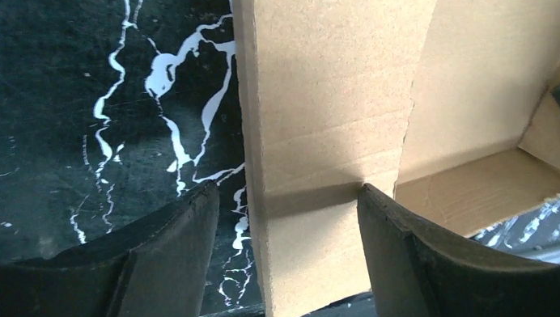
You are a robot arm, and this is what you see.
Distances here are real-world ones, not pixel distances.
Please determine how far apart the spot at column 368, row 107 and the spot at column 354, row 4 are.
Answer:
3.7 cm
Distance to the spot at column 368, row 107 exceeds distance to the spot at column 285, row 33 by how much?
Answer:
2.6 cm
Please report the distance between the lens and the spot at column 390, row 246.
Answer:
10.2 cm
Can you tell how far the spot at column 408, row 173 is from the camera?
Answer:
26.3 cm
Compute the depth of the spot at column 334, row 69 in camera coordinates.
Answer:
11.3 cm
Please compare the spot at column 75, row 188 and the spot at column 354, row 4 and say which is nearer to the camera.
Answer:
The spot at column 354, row 4
